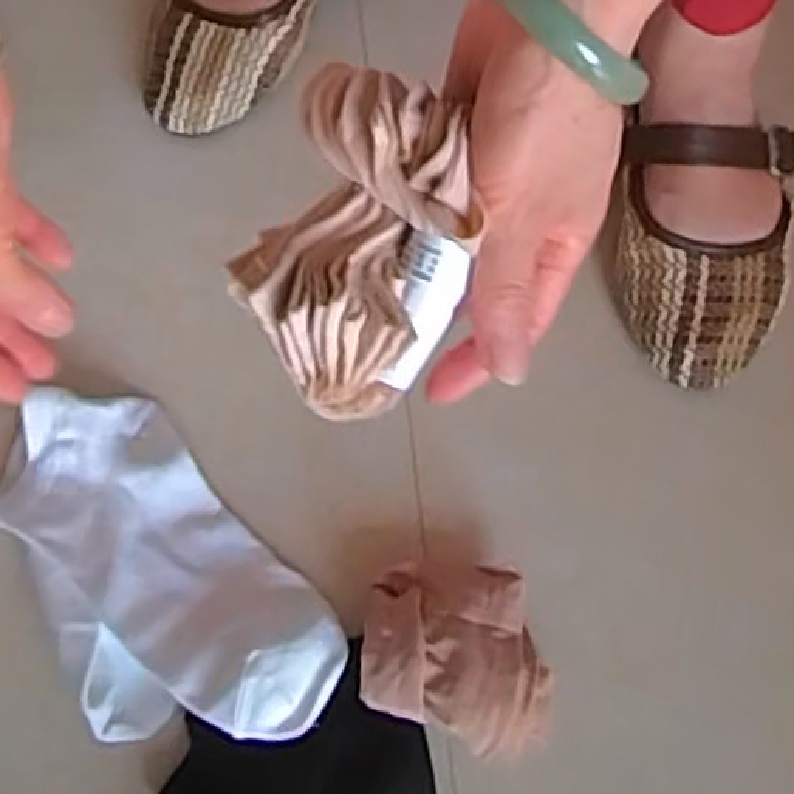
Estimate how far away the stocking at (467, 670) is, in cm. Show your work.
Edge pixels: (477, 565), (478, 757)
Actual span: about 8.4 cm
Apparent span = sqrt((478 - 477)^2 + (757 - 565)^2) = 192 px
Focal length: about 1080 px
Distance = focal length * actual span / apparent span = 1080 * 8.4 / 192 = 47.2 cm
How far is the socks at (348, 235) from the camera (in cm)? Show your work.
Edge pixels: (442, 97), (306, 405)
Actual span: about 10.9 cm
Apparent span = sqrt((442 - 306)^2 + (405 - 97)^2) = 337 px
Distance = focal length * actual span / apparent span = 1080 * 10.9 / 337 = 34.9 cm
